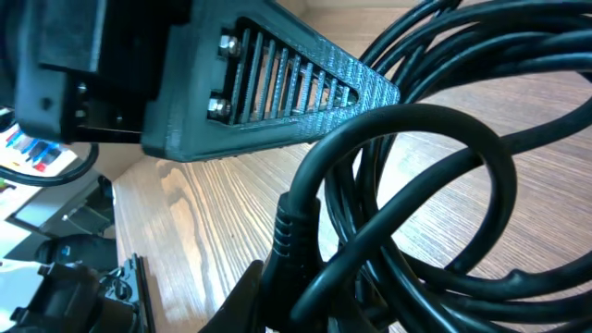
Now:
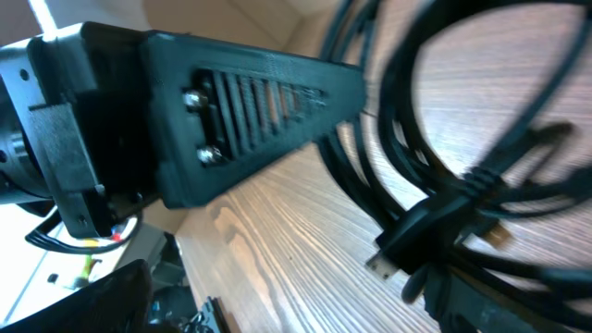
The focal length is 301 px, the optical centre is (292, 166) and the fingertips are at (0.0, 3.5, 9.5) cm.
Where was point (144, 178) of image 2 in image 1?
[132, 105]
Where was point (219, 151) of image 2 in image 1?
[230, 109]
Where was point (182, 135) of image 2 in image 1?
[202, 75]
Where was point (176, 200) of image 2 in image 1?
[158, 145]
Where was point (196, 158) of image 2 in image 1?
[206, 105]
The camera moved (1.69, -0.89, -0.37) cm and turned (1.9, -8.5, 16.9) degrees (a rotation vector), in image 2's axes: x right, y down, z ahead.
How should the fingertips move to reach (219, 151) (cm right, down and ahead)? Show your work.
Match in image 1: (230, 109)
Lens distortion: small
Corrected for the turn = (230, 109) rotated by (-1.9, 8.5, -16.9) degrees = (263, 134)
Shift in x = 263 - 219 = 44 px
Pixels from centre = 263 - 292 = -29 px
Depth = (focal length * move right - pixels from centre * move ahead) / shift = (301 * 1.69 - (-29) * (-0.37)) / 44 = (508.69 - 10.73) / 44 = 497.96 / 44 = 11.3 cm
Right of the camera = (x - centre x) * depth / focal length = (219 - 292) * 11.3 / 301 = -2.7 cm
Down from the camera = (y - centre y) * depth / focal length = (151 - 166) * 11.3 / 301 = -0.6 cm
From the fingertips = (right, down, depth) - fingertips = (-2.7, -0.6, 11.3) - (0.0, 3.5, 9.5) = (-2.7, -4.1, 1.8) cm
Would closing now pinch that exact spot? no
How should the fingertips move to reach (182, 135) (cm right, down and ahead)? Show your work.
Match in image 1: (202, 75)
Lens distortion: small
Corrected for the turn = (202, 75) rotated by (-1.9, 8.5, -16.9) degrees = (229, 111)
Shift in x = 229 - 182 = 47 px
Pixels from centre = 229 - 292 = -63 px
Depth = (focal length * move right - pixels from centre * move ahead) / shift = (301 * 1.69 - (-63) * (-0.37)) / 47 = (508.69 - 23.31) / 47 = 485.38 / 47 = 10.3 cm
Right of the camera = (x - centre x) * depth / focal length = (182 - 292) * 10.3 / 301 = -3.8 cm
Down from the camera = (y - centre y) * depth / focal length = (135 - 166) * 10.3 / 301 = -1.1 cm
From the fingertips = (right, down, depth) - fingertips = (-3.8, -1.1, 10.3) - (0.0, 3.5, 9.5) = (-3.8, -4.6, 0.8) cm
Would closing now pinch that exact spot? no
